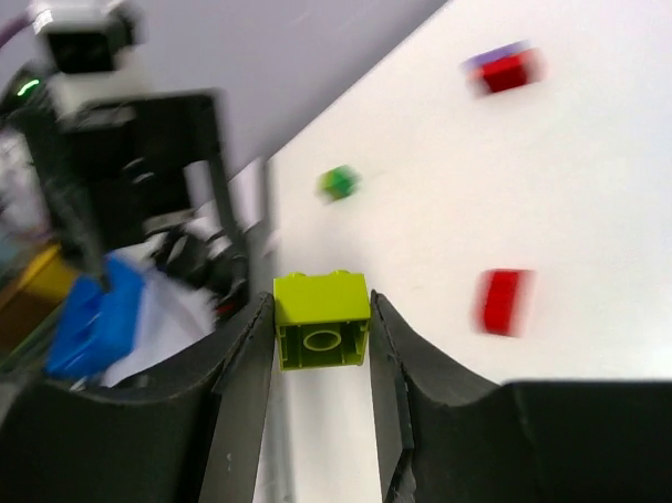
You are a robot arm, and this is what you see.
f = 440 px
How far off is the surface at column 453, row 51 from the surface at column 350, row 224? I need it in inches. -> about 12 in
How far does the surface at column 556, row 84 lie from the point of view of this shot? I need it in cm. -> about 47 cm
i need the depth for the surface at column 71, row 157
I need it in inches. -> about 11 in
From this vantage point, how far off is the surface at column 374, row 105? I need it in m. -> about 0.69 m
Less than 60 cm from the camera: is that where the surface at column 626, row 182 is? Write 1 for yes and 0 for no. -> 1
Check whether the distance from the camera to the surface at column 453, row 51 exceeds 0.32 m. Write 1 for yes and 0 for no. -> 1
